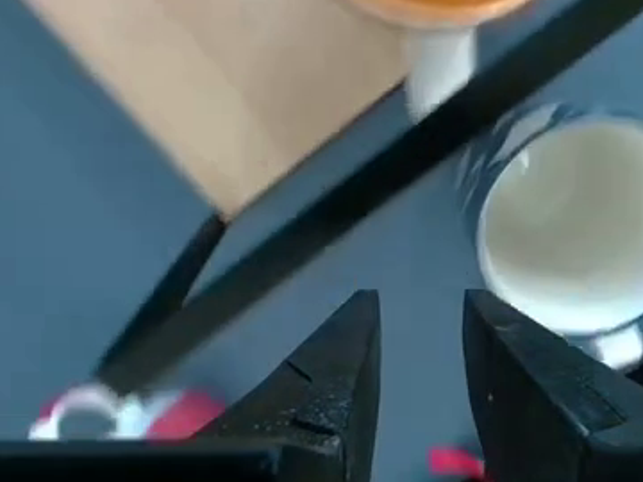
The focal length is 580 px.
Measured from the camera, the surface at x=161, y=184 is 0.33 metres away.
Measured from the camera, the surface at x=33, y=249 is 0.35 metres away.
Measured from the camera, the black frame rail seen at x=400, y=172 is 0.32 metres away.
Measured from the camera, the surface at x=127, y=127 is 0.32 metres away.
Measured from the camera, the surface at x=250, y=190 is 0.30 metres away.
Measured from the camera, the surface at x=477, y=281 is 0.34 metres away.
